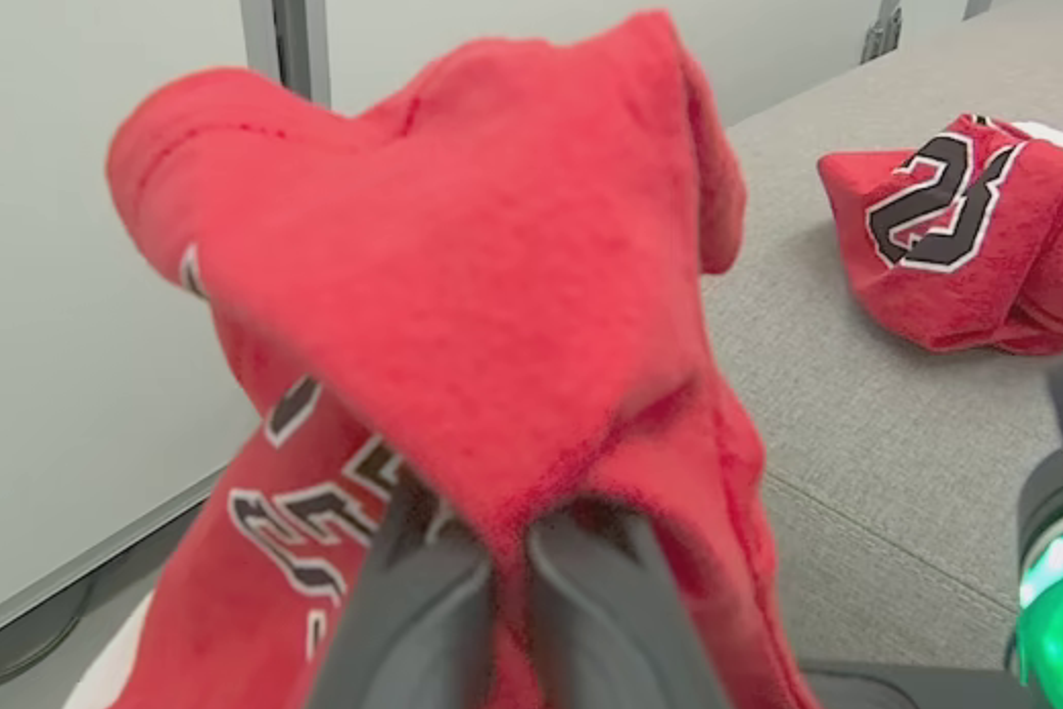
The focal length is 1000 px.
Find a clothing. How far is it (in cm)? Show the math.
Pixel: (996, 235)
Endpoints: (991, 346), (1002, 124)
Apparent size = √((1002 − 991)² + (346 − 124)²) = 222 px
Actual size ≈ 10.3 cm
Depth = focal length × actual size ÷ apparent size = 1000 × 10.3 ÷ 222 = 46.4 cm
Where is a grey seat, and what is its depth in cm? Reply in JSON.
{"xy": [906, 430], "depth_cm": 44.0}
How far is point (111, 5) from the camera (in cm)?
59.4
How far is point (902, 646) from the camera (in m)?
0.401
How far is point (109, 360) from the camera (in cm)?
68.7
